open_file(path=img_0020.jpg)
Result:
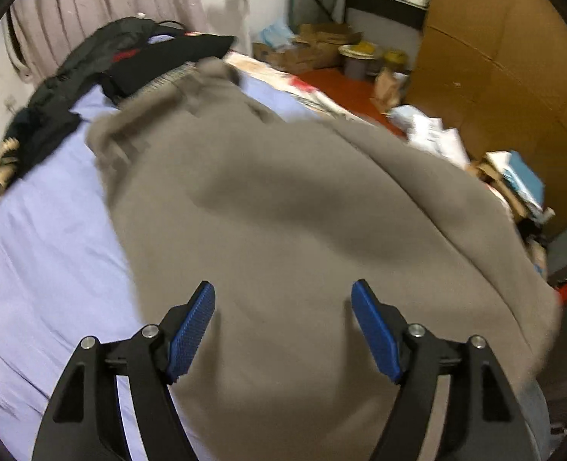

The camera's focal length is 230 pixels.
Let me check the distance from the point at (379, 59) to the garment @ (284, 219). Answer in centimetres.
approx. 178.5 cm
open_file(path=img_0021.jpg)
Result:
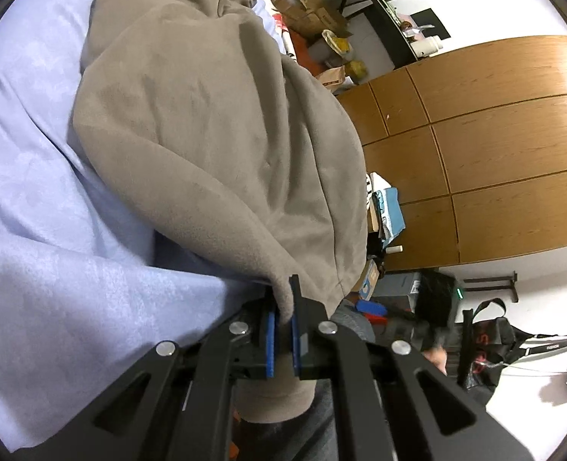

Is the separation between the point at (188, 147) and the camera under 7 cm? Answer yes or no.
no
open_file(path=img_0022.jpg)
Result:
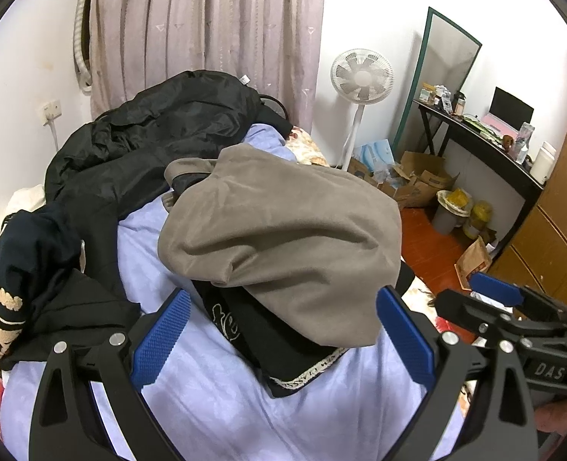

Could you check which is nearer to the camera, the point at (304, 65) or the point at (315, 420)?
the point at (315, 420)
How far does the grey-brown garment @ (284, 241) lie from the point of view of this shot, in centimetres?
approx. 25.7 cm
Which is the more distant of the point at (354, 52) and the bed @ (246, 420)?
the point at (354, 52)
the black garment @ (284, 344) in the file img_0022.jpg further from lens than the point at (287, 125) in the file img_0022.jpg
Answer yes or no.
no
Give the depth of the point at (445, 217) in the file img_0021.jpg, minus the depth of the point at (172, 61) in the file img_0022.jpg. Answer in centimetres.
26.7 cm
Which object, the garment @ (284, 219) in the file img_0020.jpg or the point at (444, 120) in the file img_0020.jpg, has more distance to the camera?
the point at (444, 120) in the file img_0020.jpg
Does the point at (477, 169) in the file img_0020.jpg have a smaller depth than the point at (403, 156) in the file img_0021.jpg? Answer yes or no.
yes
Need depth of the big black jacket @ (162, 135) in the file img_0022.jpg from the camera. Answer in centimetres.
approx. 56.8 cm
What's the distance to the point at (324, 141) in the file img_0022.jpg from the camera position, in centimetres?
approx. 139.7 cm
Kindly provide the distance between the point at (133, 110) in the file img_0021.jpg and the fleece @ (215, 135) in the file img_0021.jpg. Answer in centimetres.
approx. 6.0 cm
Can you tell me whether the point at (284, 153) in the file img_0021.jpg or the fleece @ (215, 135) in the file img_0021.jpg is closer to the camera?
the fleece @ (215, 135) in the file img_0021.jpg
